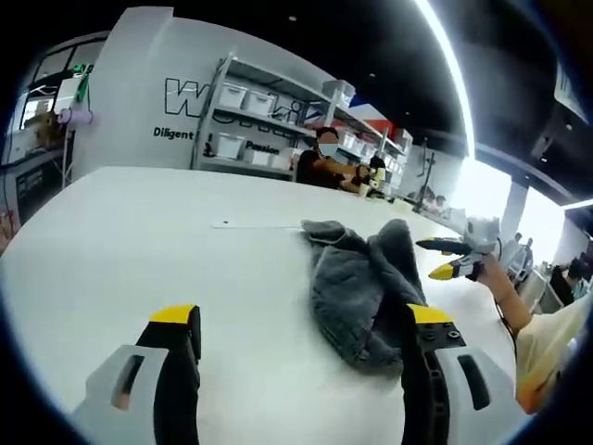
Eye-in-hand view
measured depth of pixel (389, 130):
452 cm
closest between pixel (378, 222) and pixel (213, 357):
pixel (213, 357)
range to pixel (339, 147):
292 cm
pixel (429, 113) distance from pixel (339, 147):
249 cm
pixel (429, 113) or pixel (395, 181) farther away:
pixel (395, 181)
